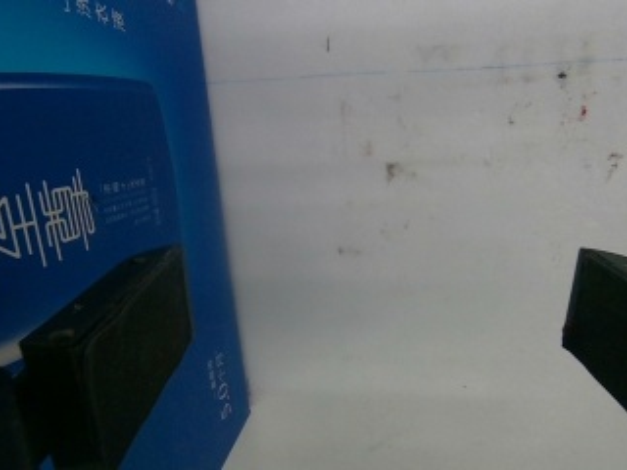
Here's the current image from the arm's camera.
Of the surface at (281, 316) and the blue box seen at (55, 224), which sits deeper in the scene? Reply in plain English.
The surface at (281, 316) is further.
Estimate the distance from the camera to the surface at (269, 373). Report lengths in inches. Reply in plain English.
Roughly 8.7 inches from the viewpoint.
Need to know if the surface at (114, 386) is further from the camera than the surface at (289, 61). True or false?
False.
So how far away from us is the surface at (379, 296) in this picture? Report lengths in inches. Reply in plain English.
It's 7.9 inches away.
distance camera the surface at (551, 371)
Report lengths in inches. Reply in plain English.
Close to 7.7 inches.
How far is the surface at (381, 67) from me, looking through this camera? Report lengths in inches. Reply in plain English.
It's 6.9 inches away.
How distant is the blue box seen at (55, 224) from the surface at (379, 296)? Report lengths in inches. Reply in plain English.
About 5.4 inches apart.
